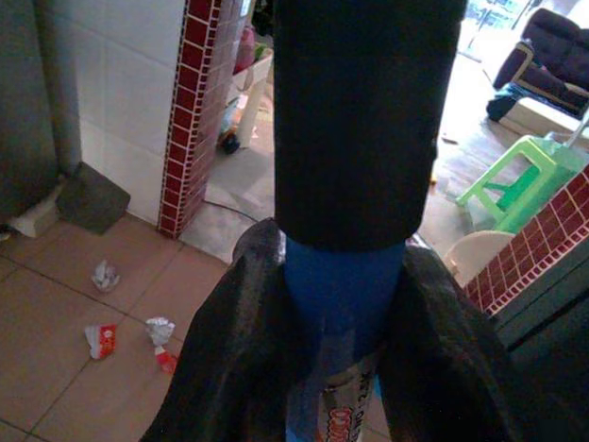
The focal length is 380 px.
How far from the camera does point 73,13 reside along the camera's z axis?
0.82 metres

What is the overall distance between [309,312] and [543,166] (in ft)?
5.63

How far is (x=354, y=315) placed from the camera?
2.63 inches

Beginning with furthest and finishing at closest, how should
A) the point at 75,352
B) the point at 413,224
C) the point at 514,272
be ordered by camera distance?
the point at 514,272 → the point at 75,352 → the point at 413,224

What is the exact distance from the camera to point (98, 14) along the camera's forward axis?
0.81 meters

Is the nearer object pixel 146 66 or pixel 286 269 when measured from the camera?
pixel 286 269

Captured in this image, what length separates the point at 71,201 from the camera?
1.01 metres

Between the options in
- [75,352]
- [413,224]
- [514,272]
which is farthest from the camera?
[514,272]

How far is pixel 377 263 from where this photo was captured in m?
0.06

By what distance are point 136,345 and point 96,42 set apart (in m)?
0.68

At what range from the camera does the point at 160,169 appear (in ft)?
3.21

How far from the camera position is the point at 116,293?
924 mm

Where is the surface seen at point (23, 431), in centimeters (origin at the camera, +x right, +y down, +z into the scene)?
(-49.3, 38.2, 70.5)

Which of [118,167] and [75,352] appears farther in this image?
[118,167]

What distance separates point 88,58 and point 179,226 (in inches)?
18.11

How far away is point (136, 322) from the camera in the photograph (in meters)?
0.89

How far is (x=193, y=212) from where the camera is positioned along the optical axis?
3.771ft

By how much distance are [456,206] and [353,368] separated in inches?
69.76

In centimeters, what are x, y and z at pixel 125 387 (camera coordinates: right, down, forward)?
(-35.0, 34.5, 79.4)

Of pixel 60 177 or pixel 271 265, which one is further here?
pixel 60 177

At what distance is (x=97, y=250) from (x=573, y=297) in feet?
3.80

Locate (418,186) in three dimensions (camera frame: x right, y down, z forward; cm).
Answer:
(2.0, -0.5, 6.1)

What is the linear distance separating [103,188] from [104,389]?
20.79 inches
